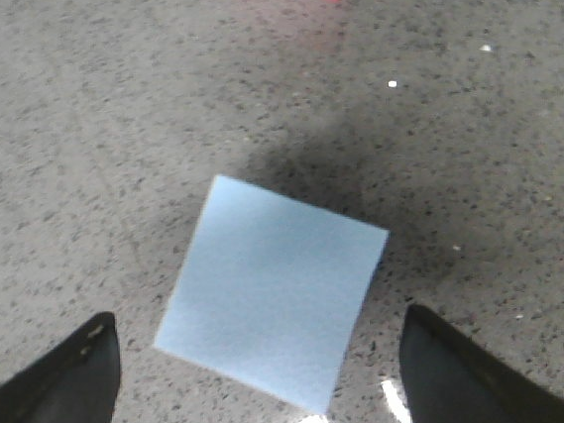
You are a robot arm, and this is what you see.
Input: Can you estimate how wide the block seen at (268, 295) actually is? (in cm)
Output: 5.8 cm
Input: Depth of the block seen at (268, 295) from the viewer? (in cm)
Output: 15.6 cm
